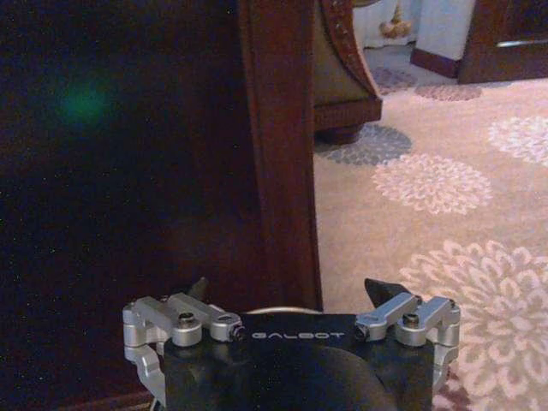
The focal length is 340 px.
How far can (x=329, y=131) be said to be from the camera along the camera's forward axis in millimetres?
1236

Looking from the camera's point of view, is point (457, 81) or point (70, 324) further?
point (457, 81)

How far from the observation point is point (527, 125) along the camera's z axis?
4.239 ft

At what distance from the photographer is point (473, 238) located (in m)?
0.806

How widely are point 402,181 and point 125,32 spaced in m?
0.924

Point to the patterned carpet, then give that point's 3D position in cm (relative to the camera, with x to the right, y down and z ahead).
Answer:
(428, 215), at (42.2, 1.8, 89.2)

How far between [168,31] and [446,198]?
2.938 ft

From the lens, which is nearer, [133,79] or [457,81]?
[133,79]

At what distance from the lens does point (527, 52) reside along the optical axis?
1.642 metres

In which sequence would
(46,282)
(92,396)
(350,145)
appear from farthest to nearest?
1. (350,145)
2. (92,396)
3. (46,282)

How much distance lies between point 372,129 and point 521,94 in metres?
0.816

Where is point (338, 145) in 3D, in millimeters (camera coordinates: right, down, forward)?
(256, -240, 1264)

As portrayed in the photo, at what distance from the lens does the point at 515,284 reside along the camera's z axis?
690mm

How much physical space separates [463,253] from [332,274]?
0.313 metres

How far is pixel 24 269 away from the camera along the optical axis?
36.2cm

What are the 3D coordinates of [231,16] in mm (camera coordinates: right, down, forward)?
(-34, -167, 288)

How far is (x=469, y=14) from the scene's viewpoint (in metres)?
1.603

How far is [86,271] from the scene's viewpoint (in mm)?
383
